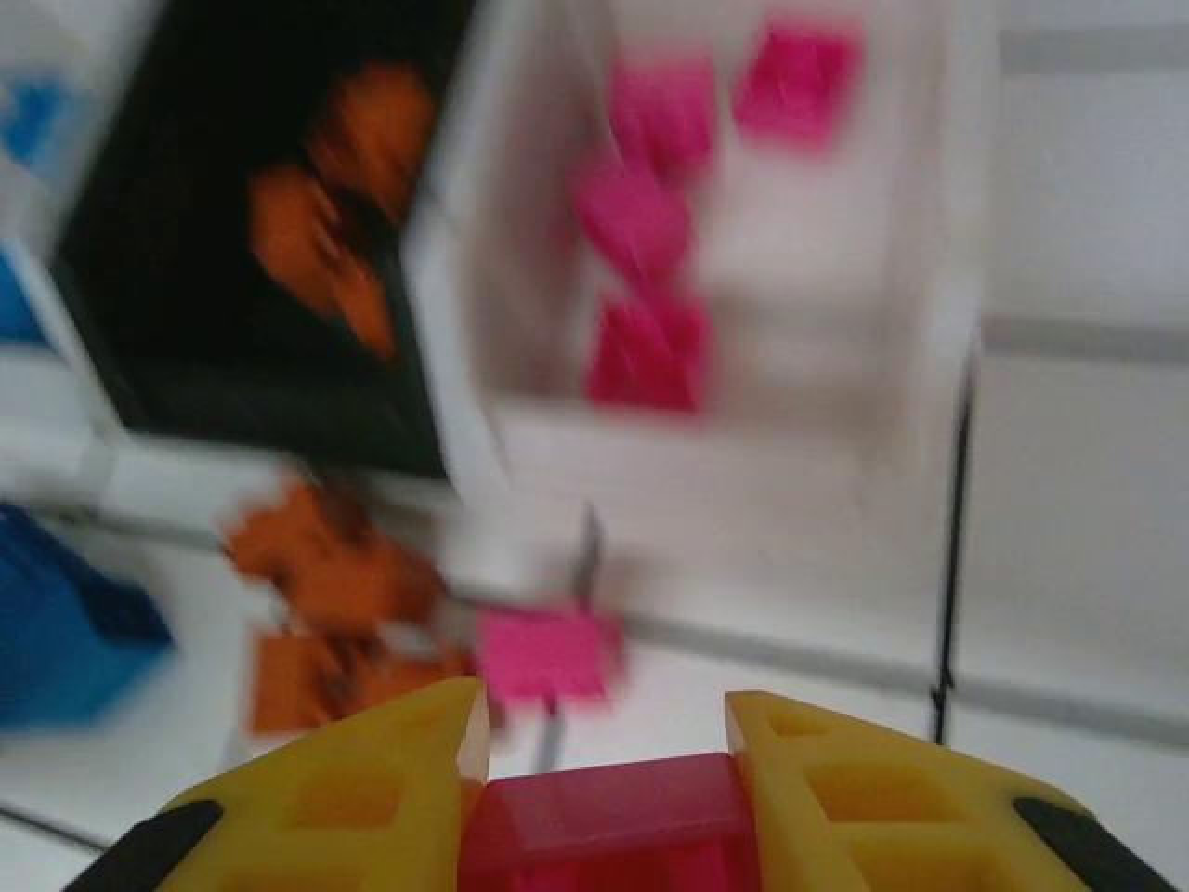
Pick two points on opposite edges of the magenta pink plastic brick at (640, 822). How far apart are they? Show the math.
Physical size ≈ 2.4 cm
Edge pixels: (470, 822), (753, 822)
Size in the image = 753 − 470 = 283 px
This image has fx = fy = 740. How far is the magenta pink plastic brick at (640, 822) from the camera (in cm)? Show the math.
Distance = focal length × physical size / size in the image = 740 × 2.4 / 283 = 6.3 cm
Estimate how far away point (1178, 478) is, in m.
0.187
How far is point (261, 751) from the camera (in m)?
0.228
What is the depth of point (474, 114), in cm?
17.8
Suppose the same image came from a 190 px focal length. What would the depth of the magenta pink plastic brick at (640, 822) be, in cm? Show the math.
Distance = focal length × physical size / size in the image = 190 × 2.4 / 283 = 1.6 cm
